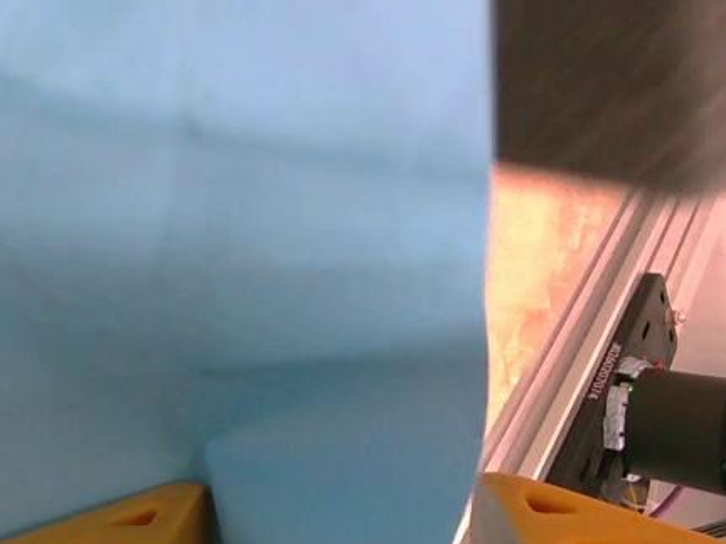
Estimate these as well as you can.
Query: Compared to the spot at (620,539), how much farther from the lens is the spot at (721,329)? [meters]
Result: 0.519 metres.
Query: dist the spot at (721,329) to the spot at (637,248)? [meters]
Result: 0.213 metres.
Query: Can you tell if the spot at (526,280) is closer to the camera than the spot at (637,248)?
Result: Yes.
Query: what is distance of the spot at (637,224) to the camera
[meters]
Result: 0.454 metres.
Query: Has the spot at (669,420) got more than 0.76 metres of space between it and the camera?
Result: No.
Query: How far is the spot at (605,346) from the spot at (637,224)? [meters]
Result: 0.107 metres.
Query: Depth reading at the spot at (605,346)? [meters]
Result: 0.393 metres.
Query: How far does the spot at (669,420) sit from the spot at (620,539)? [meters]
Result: 0.322 metres.
